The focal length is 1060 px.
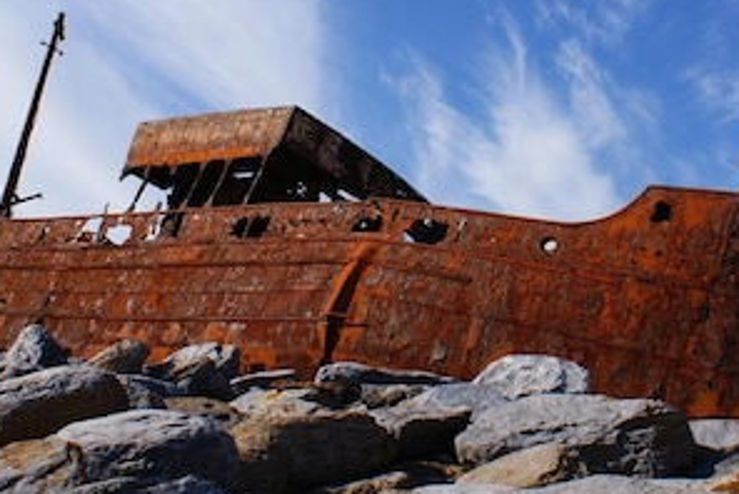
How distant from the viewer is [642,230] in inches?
341

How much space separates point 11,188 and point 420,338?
53.4 feet

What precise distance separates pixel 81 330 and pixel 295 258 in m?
3.51

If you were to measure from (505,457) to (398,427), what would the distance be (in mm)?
685

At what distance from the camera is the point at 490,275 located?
9393 millimetres

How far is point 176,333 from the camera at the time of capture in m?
11.9

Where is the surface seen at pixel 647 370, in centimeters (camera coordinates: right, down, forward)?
(220, 98, 833)

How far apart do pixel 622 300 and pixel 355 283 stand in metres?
2.72

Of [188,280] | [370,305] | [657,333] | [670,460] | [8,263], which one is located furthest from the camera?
[8,263]

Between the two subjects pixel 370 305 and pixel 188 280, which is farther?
pixel 188 280

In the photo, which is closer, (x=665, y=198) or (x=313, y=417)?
(x=313, y=417)

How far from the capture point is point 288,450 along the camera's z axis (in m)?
4.53

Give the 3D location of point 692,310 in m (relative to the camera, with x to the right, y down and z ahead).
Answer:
(2.54, 0.51, 8.23)

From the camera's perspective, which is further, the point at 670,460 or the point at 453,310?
the point at 453,310

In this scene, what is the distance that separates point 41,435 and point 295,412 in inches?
41.2

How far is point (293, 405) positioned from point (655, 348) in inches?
150

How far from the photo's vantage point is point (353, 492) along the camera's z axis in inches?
178

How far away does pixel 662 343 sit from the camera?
327 inches

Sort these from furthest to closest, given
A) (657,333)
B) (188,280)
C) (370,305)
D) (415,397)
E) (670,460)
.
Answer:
1. (188,280)
2. (370,305)
3. (657,333)
4. (415,397)
5. (670,460)

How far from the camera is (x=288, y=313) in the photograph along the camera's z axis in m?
10.8

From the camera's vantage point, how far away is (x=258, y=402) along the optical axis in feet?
21.2

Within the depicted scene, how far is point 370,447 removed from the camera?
4876 millimetres

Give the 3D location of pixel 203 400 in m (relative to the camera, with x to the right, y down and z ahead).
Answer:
(-0.94, 0.88, 6.35)
